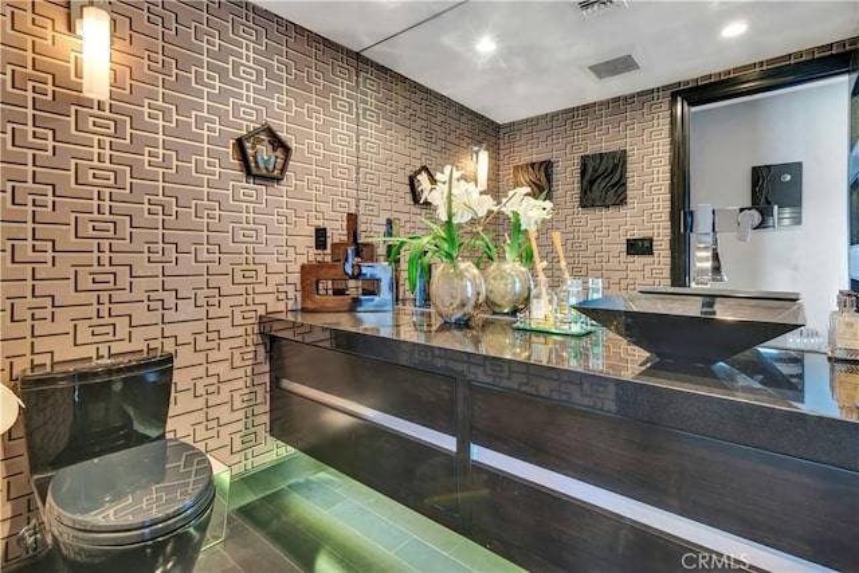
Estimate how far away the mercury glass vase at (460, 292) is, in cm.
156.9
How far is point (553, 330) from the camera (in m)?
1.401
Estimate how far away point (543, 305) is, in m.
1.479
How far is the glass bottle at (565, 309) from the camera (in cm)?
143.2
